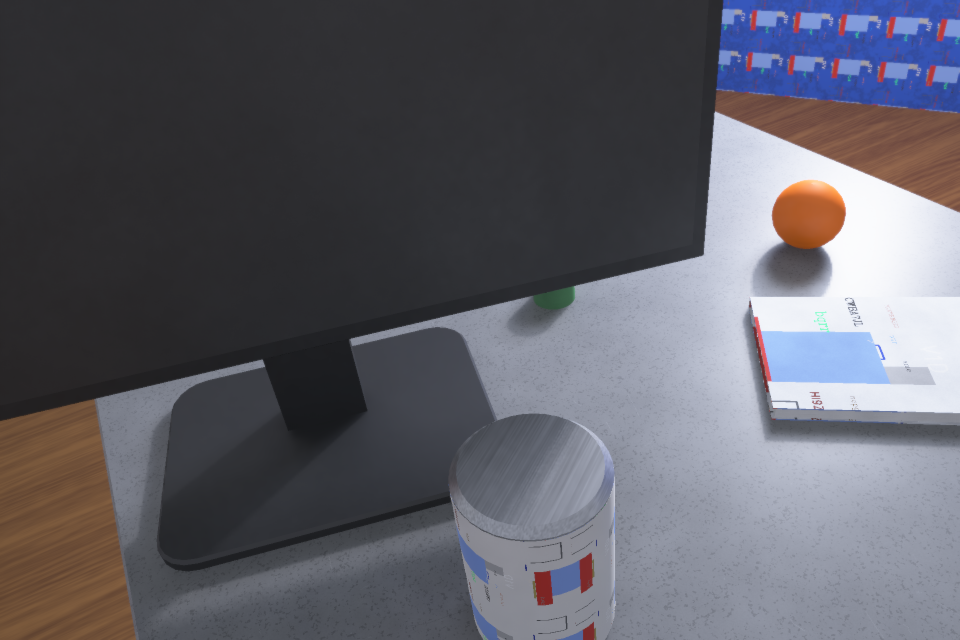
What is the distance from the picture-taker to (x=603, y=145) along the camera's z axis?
0.447 metres

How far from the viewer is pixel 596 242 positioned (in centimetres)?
48.5

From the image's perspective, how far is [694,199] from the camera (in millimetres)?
484

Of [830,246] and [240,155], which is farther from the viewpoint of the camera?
[830,246]

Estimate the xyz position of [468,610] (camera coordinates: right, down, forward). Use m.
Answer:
(-0.006, 0.155, 0.410)

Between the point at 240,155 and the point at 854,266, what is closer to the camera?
the point at 240,155

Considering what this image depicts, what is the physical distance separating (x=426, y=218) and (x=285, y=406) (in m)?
0.165

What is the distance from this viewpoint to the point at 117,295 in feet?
1.396

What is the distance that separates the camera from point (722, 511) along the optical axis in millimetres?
443

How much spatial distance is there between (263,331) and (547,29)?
237 mm

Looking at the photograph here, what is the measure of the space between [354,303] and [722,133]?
21.49 inches

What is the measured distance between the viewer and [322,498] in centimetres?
47.1

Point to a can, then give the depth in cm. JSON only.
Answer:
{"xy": [536, 528], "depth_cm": 31.4}

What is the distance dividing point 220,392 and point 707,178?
370 mm

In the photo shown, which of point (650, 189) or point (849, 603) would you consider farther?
point (650, 189)

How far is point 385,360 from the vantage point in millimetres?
572

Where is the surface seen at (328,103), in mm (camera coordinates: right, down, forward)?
(-78, -111, 394)

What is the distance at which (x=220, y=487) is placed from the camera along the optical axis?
1.598 ft
